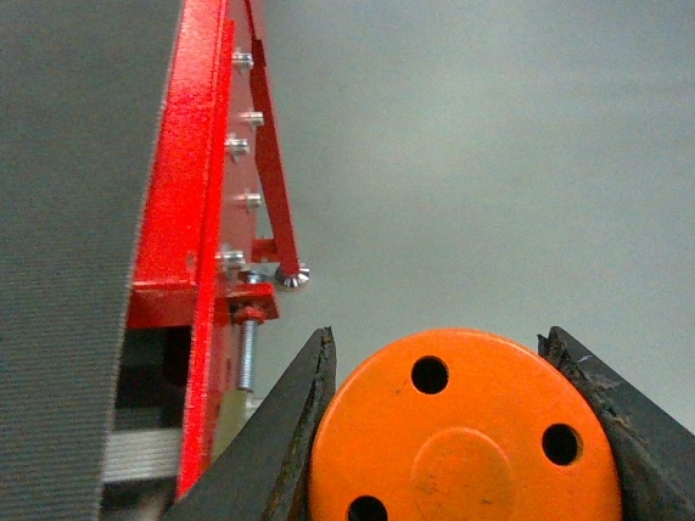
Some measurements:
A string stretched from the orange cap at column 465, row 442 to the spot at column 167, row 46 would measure 35 cm.
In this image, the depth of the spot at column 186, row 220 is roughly 25 cm.
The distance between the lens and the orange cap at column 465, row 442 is 7 cm.
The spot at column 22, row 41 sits 34 cm from the camera.
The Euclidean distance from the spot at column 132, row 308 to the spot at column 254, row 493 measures 19 cm.
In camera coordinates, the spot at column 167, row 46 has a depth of 34 cm.
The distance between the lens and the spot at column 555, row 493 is 7 cm.
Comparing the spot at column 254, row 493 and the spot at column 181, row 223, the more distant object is the spot at column 181, row 223.
